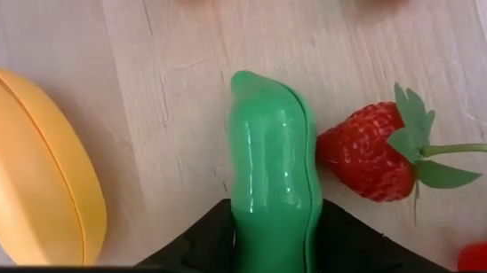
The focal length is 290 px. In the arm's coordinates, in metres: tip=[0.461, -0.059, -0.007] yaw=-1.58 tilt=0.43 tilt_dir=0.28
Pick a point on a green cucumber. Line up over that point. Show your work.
Green cucumber: pixel (272, 187)
Going straight down, the gripper lands at: (274, 212)
Gap right in the image ≈ 0.001 m
Gap up in the image ≈ 0.010 m
Image right, in the arm's axes = (cos(yaw), sin(yaw)) = (cos(-1.58), sin(-1.58)) = (-0.009, -1.000)
Image up, in the arm's axes = (-sin(yaw), cos(yaw)) = (1.000, -0.009)
Move = gap right · image right + gap up · image up = 0.001 · (-0.009, -1.000) + 0.010 · (1.000, -0.009) = (0.010, -0.001) m
Goal = tip + move = (0.461, -0.059) + (0.010, -0.001) = (0.471, -0.060) m
Length of the move = √(0.010² + (-0.001)²) = 0.010 m
Lined up already (within 0.02 m)? 0.010 < 0.02, so yes
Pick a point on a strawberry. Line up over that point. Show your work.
Strawberry: pixel (365, 159)
Going straight down, the gripper lands at: (274, 212)
Gap right in the image ≈ 0.027 m
Gap up in the image ≈ 0.018 m
Image right, in the arm's axes = (cos(yaw), sin(yaw)) = (cos(-1.58), sin(-1.58)) = (-0.009, -1.000)
Image up, in the arm's axes = (-sin(yaw), cos(yaw)) = (1.000, -0.009)
Move = gap right · image right + gap up · image up = 0.027 · (-0.009, -1.000) + 0.018 · (1.000, -0.009) = (0.018, -0.027) m
Goal = tip + move = (0.461, -0.059) + (0.018, -0.027) = (0.479, -0.086) m
Length of the move = √(0.018² + (-0.027)²) = 0.032 m
Lined up already (within 0.02 m)? 0.032 ≥ 0.02, so no
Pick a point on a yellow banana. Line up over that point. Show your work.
Yellow banana: pixel (33, 168)
Going straight down, the gripper lands at: (274, 212)
Gap right in the image ≈ -0.069 m
Gap up in the image ≈ 0.016 m
Image right, in the arm's axes = (cos(yaw), sin(yaw)) = (cos(-1.58), sin(-1.58)) = (-0.009, -1.000)
Image up, in the arm's axes = (-sin(yaw), cos(yaw)) = (1.000, -0.009)
Move = gap right · image right + gap up · image up = -0.069 · (-0.009, -1.000) + 0.016 · (1.000, -0.009) = (0.017, 0.069) m
Goal = tip + move = (0.461, -0.059) + (0.017, 0.069) = (0.478, 0.010) m
Length of the move = √(0.017² + 0.069²) = 0.071 m
Lined up already (within 0.02 m)? 0.071 ≥ 0.02, so no
